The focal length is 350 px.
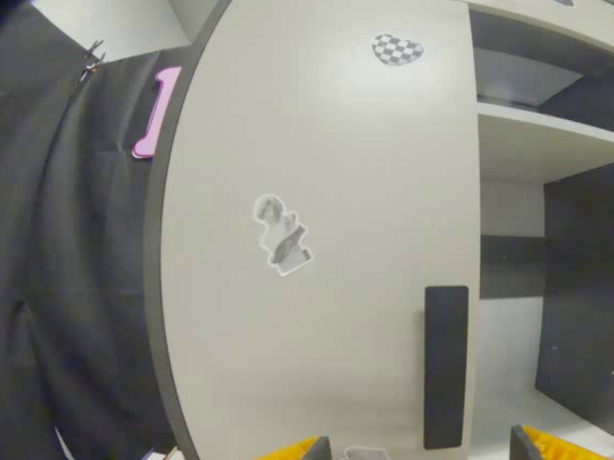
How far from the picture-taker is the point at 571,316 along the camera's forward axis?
15.67 inches

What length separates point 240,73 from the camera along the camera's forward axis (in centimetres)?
28.8

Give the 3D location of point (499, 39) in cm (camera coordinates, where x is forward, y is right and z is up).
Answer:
(34.2, 22.2, 29.9)

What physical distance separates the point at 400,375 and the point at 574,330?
1.139 feet

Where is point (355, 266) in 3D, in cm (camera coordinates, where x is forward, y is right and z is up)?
(27.0, 3.8, -3.3)

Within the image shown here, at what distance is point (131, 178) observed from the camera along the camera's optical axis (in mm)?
794

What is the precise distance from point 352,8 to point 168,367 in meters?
0.424

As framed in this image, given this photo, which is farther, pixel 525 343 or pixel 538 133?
pixel 525 343

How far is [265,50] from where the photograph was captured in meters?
0.290

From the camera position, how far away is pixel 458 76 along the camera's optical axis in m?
0.282

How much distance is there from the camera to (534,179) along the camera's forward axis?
1.508 ft

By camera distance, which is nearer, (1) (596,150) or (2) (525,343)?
(1) (596,150)

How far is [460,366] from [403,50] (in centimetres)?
32.7

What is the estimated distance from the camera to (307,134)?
0.919ft

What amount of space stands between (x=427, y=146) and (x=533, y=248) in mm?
362

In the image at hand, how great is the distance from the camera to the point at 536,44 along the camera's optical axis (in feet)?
1.068

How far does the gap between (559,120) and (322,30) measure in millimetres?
273

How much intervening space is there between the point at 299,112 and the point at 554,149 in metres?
0.316

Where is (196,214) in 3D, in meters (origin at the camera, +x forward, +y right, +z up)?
(0.278, -0.093, 0.016)

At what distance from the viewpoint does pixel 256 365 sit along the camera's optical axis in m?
0.268

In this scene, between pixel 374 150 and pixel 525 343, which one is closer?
pixel 374 150
